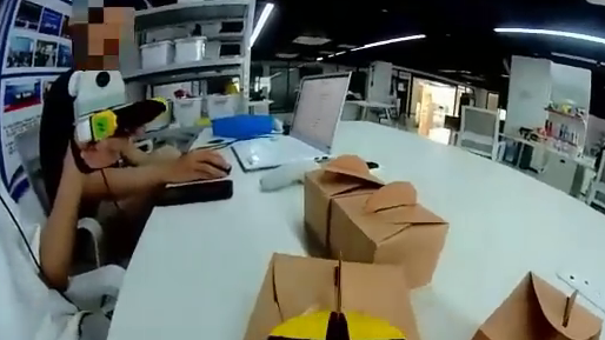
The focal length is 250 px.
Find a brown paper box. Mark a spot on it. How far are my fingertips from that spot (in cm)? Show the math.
Where the fingertips would meet: pixel (357, 296), depth ≈ 12.8 cm
Brown paper box: pixel (345, 177), depth ≈ 33.0 cm
Forward = object depth - fingertip depth = 33.0 - 12.8 = 20.2 cm
Right of the fingertips ≈ 0.0 cm
Down from the fingertips ≈ -8.0 cm
Straight-line distance = √(forward² + right² + down²) = √(20.2² + 0.0² + (-8.0)²) = 21.7 cm
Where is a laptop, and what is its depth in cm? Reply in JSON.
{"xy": [321, 99], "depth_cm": 75.1}
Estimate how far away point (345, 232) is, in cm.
25.5
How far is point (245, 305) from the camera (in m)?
0.225
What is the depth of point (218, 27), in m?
2.572
